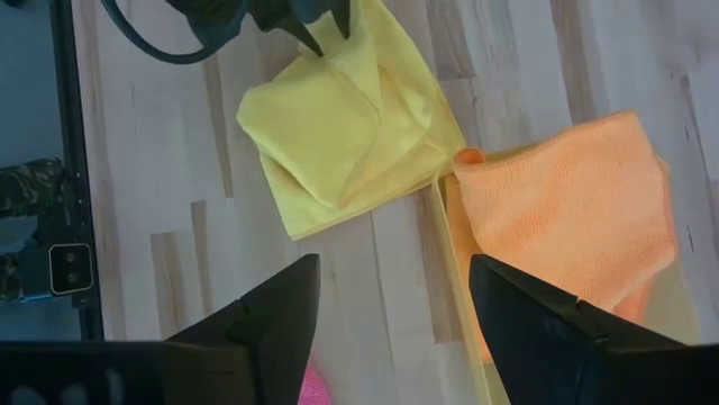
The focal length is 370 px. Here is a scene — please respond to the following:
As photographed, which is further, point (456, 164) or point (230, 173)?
point (230, 173)

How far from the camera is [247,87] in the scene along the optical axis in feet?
1.21

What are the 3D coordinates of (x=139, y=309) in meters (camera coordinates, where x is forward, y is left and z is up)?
(0.353, 0.215, -0.103)

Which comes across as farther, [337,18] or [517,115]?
[517,115]

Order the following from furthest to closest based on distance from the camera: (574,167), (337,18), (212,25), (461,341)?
(461,341), (337,18), (574,167), (212,25)

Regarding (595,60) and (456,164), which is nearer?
(456,164)

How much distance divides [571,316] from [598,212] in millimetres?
267

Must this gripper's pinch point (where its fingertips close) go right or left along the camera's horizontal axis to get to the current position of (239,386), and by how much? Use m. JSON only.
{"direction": "left", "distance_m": 0.028}

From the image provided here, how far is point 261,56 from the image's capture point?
37.3 centimetres

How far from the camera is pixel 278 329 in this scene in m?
0.07

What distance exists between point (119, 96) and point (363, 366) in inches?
14.33

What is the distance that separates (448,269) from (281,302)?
0.31m

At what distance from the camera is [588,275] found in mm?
295

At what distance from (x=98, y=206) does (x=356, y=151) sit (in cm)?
26.2

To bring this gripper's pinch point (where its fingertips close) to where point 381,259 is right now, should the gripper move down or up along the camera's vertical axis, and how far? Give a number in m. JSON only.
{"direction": "down", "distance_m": 0.036}

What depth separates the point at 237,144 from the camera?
36.6 centimetres

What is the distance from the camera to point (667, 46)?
1.251ft

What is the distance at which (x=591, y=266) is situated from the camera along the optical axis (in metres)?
0.29

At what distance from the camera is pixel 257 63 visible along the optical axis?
372mm

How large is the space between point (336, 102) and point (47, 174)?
0.28 m

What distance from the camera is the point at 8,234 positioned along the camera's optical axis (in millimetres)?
307

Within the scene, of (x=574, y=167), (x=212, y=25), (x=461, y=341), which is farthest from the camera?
(x=461, y=341)

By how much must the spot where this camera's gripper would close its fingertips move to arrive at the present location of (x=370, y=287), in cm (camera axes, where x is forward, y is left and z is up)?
(24.9, 0.1, -6.3)

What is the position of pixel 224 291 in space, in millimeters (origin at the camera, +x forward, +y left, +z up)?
(355, 133, -86)

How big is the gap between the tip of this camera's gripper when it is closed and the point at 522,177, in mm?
206

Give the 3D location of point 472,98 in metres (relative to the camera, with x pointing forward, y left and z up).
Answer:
(0.373, -0.115, 0.109)

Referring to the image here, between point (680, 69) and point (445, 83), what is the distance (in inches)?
9.82
